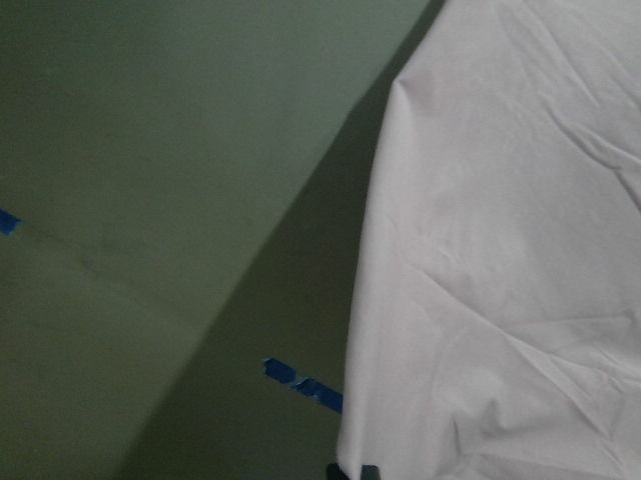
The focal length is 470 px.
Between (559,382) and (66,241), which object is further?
(559,382)

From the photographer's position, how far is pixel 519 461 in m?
0.257

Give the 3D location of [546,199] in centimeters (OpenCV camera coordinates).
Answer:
(13.1, -2.5, 27.1)

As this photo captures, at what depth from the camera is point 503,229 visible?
267 millimetres

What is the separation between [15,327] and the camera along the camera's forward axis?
0.786ft

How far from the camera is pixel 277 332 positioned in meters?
0.258

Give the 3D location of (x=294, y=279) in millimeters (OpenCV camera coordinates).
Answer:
(-14, 20, 257)

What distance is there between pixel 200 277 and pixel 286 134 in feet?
0.297

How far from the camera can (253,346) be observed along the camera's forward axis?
25.6 centimetres

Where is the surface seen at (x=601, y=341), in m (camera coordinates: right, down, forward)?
(0.163, 0.058, 0.271)

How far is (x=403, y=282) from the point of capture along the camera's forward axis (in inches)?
9.96

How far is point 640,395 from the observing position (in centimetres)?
26.7

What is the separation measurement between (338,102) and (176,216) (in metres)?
0.107

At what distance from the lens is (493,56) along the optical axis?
26.5 centimetres

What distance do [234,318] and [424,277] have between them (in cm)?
10.6

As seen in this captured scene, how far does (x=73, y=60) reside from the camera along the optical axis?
23.8 centimetres

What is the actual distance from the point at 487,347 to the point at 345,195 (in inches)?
4.55

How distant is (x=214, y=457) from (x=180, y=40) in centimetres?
22.6

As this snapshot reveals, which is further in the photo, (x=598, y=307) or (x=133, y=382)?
(x=598, y=307)

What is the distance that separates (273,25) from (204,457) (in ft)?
0.782
